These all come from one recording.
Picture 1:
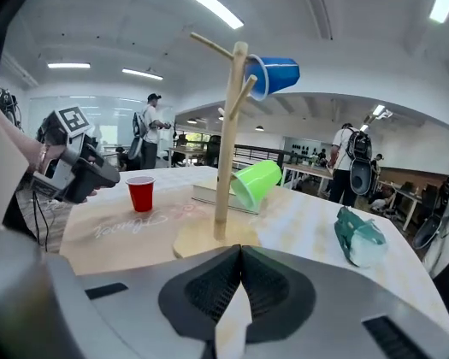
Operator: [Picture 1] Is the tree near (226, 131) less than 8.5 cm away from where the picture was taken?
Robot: No.
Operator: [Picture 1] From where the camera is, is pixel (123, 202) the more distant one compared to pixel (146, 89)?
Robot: No.
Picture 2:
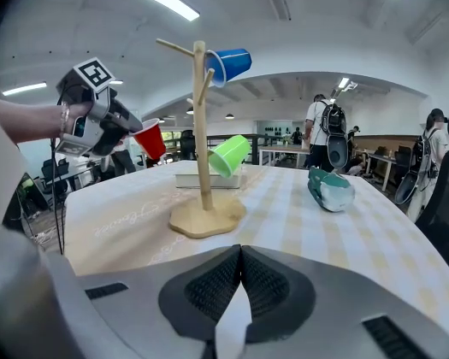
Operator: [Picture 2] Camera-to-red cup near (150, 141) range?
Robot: Roughly 26 cm.
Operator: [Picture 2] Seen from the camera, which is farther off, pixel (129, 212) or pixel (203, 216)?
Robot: Pixel (129, 212).
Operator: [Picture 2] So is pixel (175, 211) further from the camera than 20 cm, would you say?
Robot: Yes.
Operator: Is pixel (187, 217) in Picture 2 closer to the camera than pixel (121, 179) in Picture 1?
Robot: Yes.
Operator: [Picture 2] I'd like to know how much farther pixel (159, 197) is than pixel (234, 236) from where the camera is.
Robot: Roughly 17 cm.
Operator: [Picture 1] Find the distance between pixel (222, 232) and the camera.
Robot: Roughly 22 cm.
